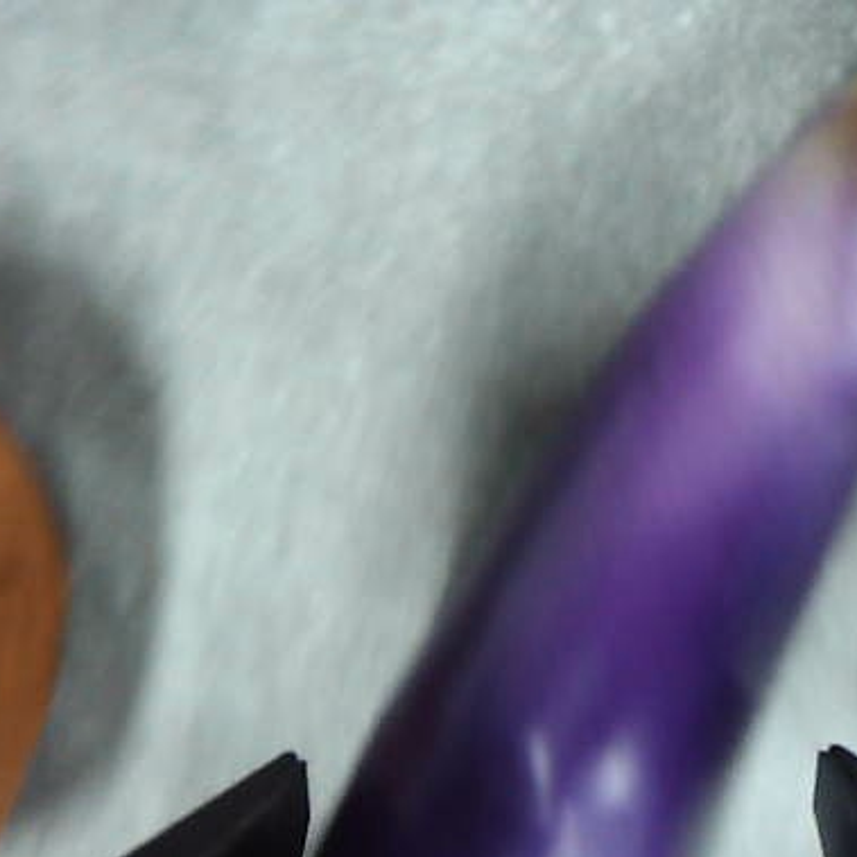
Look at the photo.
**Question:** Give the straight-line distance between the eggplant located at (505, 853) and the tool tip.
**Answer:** Around 2.3 cm.

